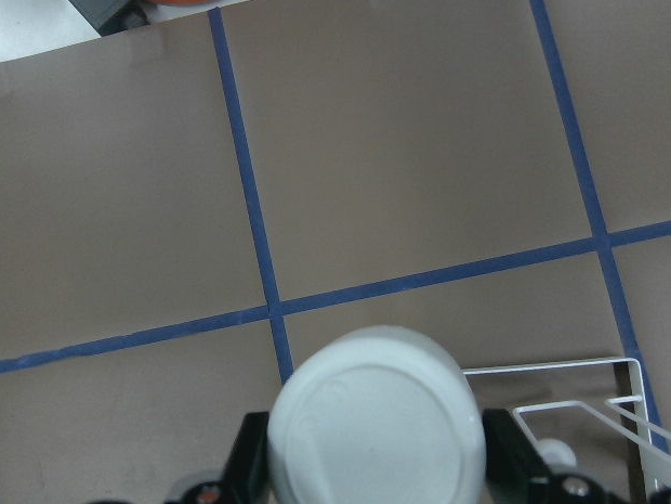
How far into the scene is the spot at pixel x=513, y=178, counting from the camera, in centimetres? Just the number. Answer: 36
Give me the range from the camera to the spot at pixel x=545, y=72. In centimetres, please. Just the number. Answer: 37
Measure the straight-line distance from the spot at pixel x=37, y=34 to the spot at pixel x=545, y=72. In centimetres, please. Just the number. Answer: 46
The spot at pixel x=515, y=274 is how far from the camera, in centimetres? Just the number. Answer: 35
